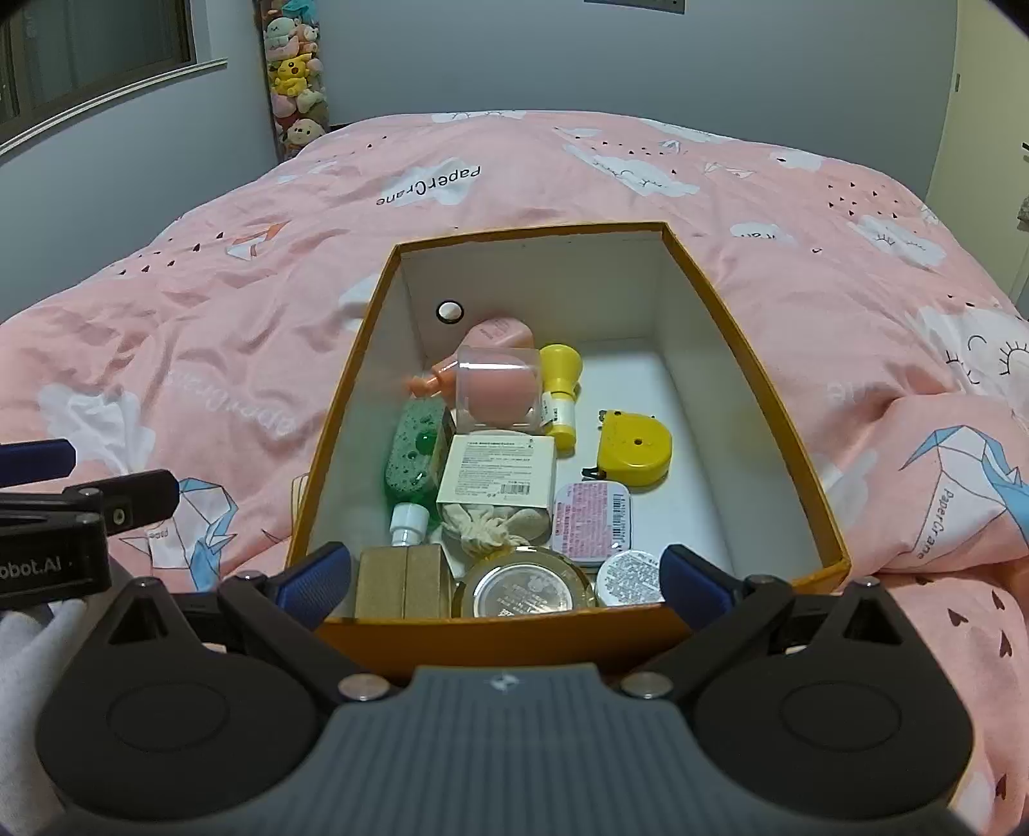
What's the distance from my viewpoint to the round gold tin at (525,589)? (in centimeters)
That's 24.6 centimeters.
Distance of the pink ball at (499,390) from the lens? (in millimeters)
325 millimeters.
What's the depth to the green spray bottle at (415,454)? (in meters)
0.293 meters from the camera.
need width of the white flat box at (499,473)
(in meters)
It's about 0.067 meters across.
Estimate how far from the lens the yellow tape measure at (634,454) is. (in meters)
0.309 meters.
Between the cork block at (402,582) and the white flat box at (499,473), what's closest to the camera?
The cork block.
